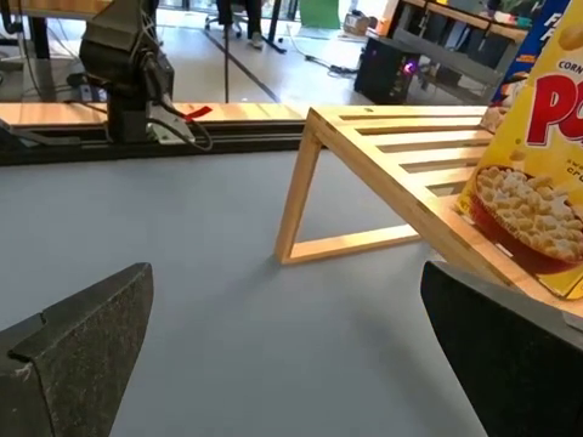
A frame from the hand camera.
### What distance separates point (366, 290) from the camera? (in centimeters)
41.0

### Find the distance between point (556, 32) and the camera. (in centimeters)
17.8

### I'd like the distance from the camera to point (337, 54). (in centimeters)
393.2

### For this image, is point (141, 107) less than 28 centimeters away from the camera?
nope

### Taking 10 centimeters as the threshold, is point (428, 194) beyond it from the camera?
yep

